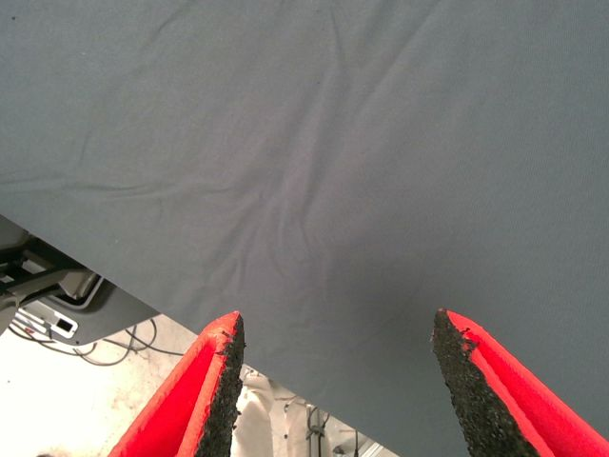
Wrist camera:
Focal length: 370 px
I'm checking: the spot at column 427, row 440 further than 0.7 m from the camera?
no

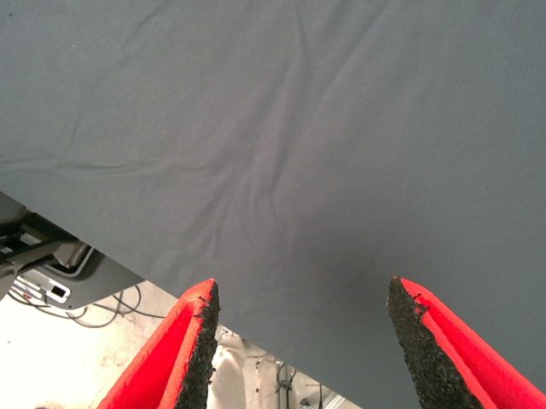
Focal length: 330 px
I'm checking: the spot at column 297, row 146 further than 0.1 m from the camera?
yes

